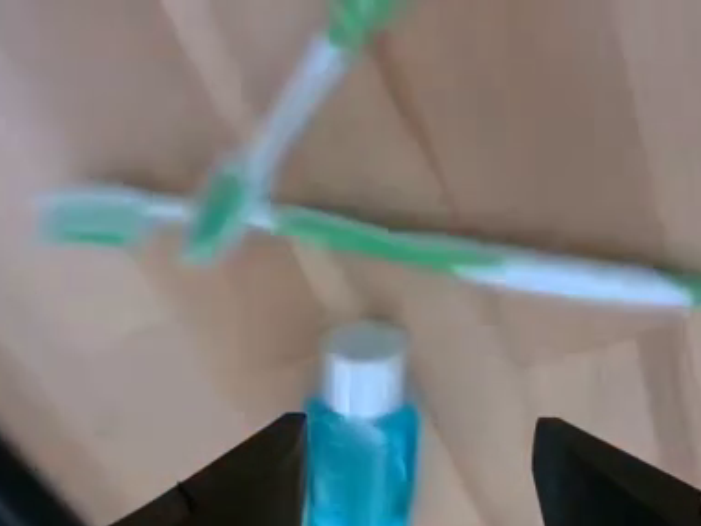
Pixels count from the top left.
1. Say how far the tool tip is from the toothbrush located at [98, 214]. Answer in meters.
The fingertips are 0.112 m from the toothbrush located at [98, 214].
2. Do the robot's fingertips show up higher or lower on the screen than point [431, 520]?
The robot's fingertips are higher in the picture.
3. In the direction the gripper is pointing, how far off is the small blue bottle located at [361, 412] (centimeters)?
Looks like 4.5 cm.
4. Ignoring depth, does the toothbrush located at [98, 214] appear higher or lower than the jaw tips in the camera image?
In the camera image, the toothbrush located at [98, 214] appears higher than the jaw tips.
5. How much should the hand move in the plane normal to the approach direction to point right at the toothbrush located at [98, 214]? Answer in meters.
To line the gripper up with the toothbrush located at [98, 214] in its own frame, it should move 0.083 m to the left and 0.031 m up.
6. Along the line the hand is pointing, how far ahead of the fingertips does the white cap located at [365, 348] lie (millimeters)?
Still 53 mm.
